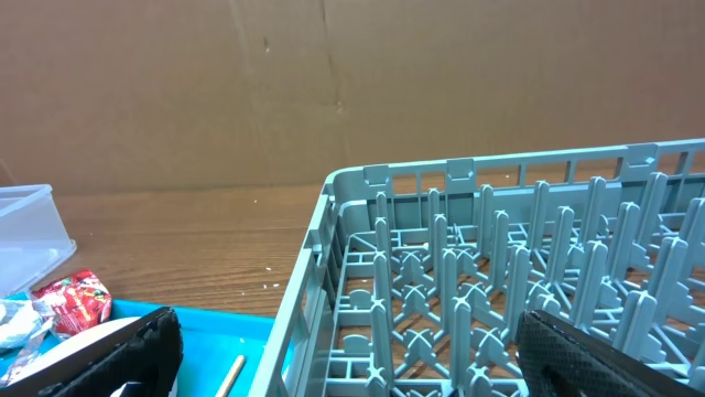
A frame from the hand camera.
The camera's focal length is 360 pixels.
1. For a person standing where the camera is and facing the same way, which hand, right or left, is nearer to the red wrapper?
left
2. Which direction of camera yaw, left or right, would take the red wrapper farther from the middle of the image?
right
